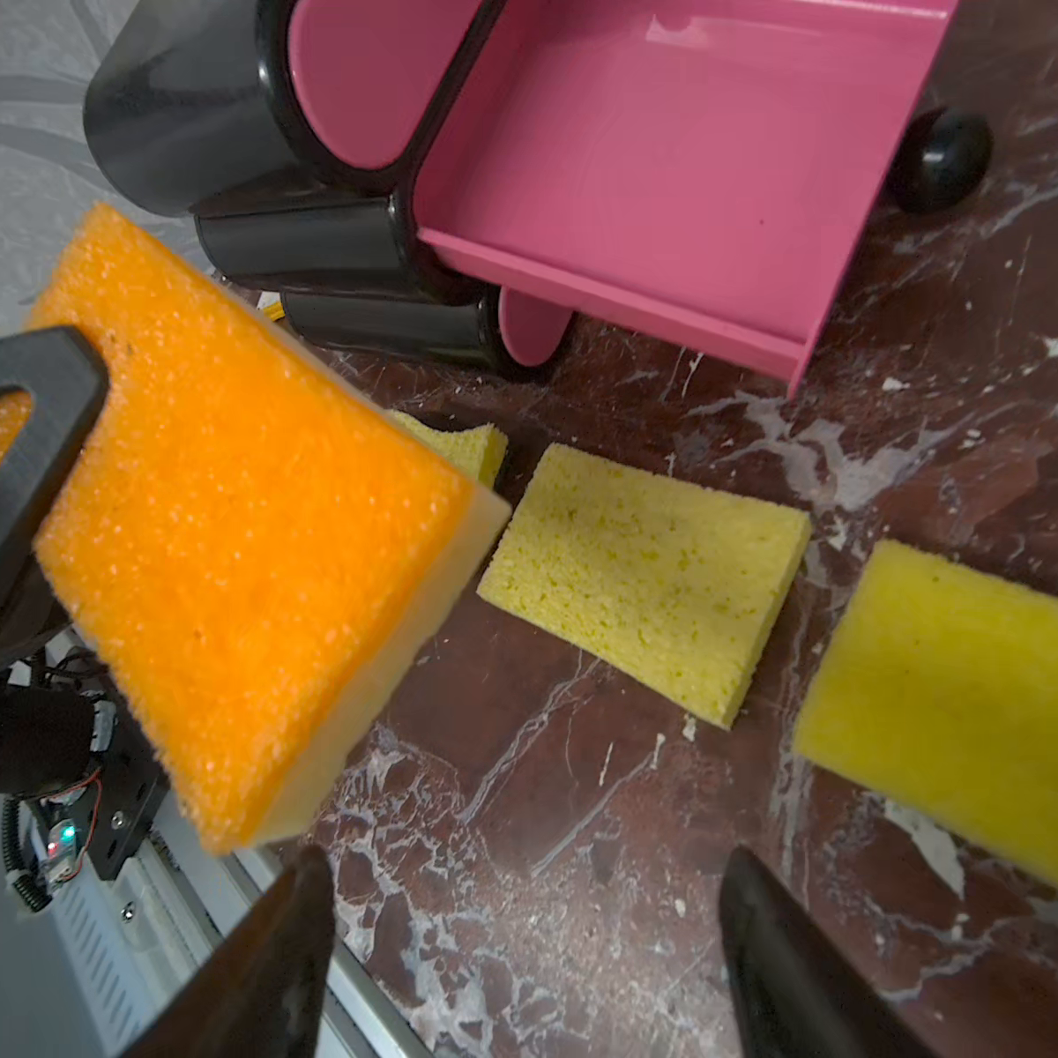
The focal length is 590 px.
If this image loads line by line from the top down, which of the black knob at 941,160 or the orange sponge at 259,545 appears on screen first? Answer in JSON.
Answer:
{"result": "the black knob"}
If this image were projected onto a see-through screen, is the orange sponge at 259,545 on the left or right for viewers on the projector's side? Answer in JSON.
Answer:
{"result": "left"}
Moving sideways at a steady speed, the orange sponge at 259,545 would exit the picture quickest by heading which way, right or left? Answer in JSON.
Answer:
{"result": "left"}
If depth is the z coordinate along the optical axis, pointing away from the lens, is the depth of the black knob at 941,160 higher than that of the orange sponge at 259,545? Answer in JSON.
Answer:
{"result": "yes"}
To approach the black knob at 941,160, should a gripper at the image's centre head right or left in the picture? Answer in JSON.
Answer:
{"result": "right"}
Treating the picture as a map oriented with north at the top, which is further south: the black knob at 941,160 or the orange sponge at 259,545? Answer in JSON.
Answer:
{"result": "the orange sponge"}
